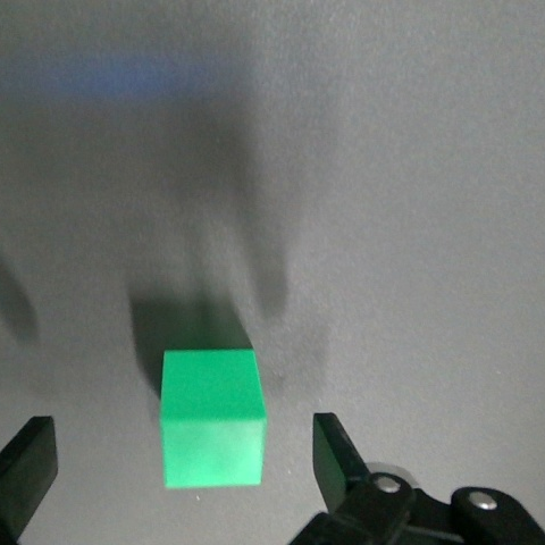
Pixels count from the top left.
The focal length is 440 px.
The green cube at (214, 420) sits 2.9 cm from the gripper's fingertips.
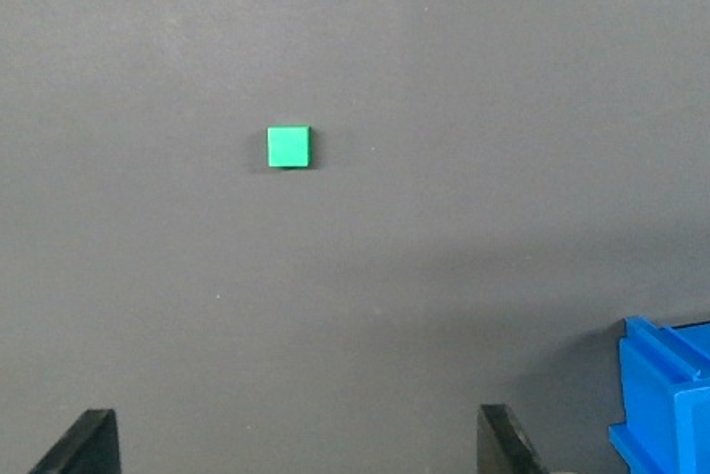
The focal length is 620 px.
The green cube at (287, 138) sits 41.0 cm from the gripper's fingertips.
